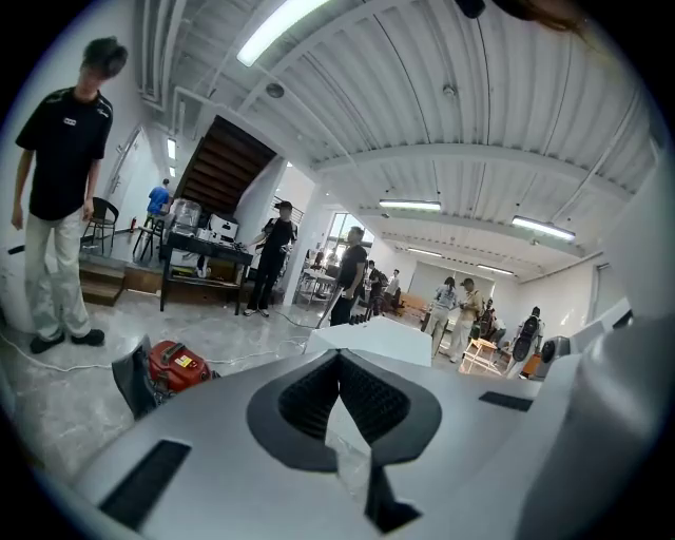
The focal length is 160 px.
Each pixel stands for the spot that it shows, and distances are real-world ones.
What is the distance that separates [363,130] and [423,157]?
0.868 metres

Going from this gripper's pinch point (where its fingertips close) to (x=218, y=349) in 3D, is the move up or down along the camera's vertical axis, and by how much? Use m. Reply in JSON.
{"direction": "down", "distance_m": 0.632}

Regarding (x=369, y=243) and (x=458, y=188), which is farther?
(x=369, y=243)

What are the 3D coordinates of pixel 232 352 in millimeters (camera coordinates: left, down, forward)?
(919, 717, 1185)

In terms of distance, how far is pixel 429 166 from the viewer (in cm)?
190.8

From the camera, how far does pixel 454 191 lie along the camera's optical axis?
2.181m

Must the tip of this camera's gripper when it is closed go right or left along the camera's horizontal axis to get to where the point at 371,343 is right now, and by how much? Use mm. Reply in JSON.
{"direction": "right", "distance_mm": 250}

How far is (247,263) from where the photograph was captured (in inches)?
72.21

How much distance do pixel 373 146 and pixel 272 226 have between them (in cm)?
188.0

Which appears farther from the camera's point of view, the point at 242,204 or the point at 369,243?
the point at 369,243

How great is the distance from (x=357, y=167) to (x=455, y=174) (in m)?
1.523

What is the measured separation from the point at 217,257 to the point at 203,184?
2463 millimetres

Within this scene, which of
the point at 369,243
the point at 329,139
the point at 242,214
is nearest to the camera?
the point at 329,139

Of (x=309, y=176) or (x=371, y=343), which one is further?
(x=309, y=176)

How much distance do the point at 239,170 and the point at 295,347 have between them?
3.393 m

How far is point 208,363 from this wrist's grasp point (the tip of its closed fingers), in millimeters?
1441

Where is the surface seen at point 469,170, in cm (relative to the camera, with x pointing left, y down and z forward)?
(-185.8, -142.0, 160.6)

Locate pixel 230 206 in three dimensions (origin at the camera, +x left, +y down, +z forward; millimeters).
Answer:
(2561, -1604, 3302)

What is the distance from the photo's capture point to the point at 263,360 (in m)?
1.270

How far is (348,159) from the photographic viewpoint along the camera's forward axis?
2.281 meters

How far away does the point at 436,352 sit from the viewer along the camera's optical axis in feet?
8.404

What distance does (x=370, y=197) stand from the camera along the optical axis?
11.608 feet

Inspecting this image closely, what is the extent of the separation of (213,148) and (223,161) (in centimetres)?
36.1

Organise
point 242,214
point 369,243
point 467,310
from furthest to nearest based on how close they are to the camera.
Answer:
point 369,243 > point 242,214 > point 467,310

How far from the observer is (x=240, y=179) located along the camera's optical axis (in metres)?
2.862

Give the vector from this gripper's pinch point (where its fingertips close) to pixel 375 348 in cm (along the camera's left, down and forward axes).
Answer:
(-26.1, 46.4, 89.3)

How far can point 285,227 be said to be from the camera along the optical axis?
2.093m
